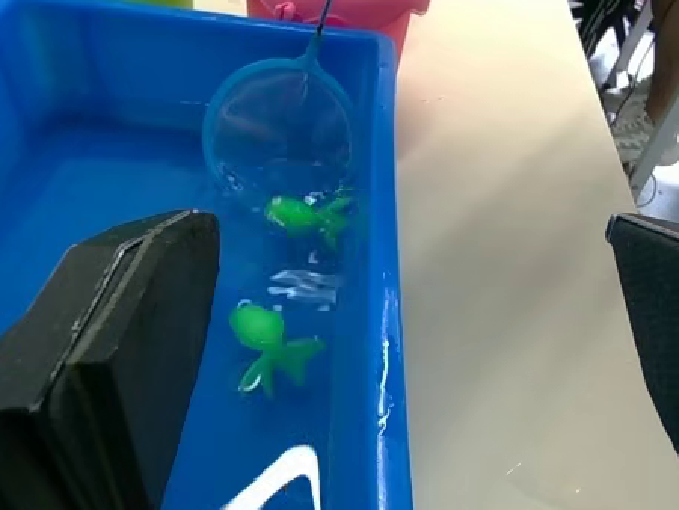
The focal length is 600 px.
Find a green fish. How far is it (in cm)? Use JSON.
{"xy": [257, 326], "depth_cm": 22.1}
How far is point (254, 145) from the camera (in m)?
0.294
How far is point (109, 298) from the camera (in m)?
0.064
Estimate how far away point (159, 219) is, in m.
0.081
